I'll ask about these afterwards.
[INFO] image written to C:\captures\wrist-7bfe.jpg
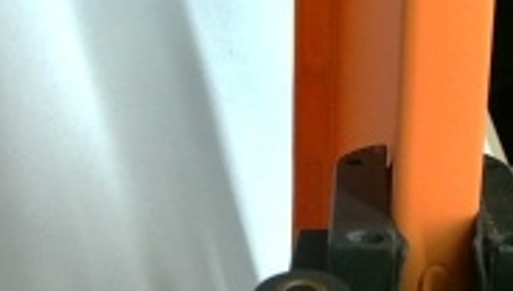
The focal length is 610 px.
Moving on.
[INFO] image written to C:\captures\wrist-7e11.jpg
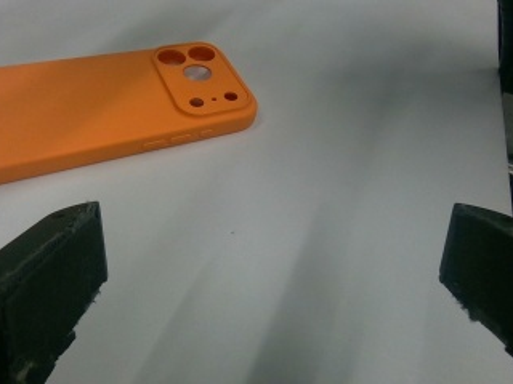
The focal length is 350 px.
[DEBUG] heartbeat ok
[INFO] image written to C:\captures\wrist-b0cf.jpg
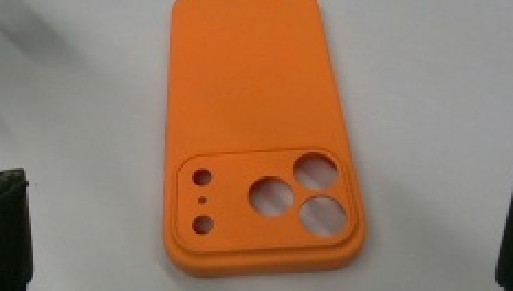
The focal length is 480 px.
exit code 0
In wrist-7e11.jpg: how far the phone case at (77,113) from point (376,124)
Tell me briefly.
Between the phone case at (77,113) and point (376,124), the distance is 17.6 cm.
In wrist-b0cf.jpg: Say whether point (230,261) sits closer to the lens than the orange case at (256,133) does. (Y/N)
Y
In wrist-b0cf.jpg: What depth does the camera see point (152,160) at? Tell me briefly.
Seen from the camera, point (152,160) lies at a depth of 20.7 cm.
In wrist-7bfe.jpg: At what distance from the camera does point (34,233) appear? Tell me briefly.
Looking through the camera, point (34,233) is about 14.7 cm away.
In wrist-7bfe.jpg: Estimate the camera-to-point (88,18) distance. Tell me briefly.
The camera is separated from point (88,18) by 18.2 cm.
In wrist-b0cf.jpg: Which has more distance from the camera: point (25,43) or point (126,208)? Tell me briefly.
When point (126,208) and point (25,43) are compared by camera distance, the farther is point (25,43).
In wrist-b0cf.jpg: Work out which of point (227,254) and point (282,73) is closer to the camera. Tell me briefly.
Point (227,254) and point (282,73) differ in depth, and the closer of them is point (227,254).
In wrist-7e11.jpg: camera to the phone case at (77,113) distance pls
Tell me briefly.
The phone case at (77,113) has a depth from the camera of 16.9 cm.
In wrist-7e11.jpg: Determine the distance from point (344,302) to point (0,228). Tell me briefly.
The distance from point (344,302) to point (0,228) is 14.6 cm.
